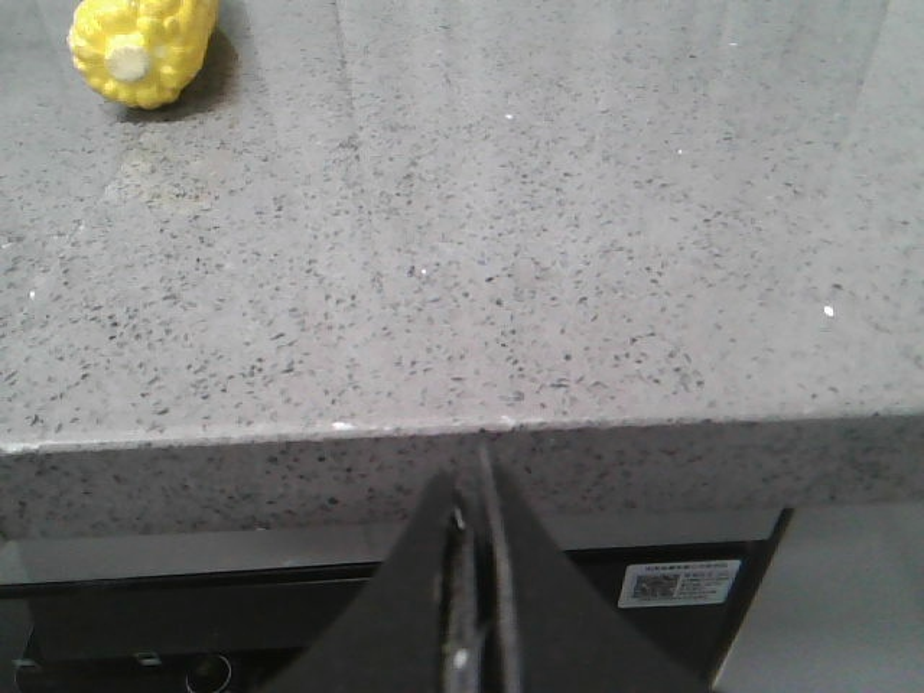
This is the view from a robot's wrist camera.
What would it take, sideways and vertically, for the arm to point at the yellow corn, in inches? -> 5.0 inches left / 2.9 inches up
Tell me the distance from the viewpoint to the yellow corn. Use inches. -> 10.8 inches
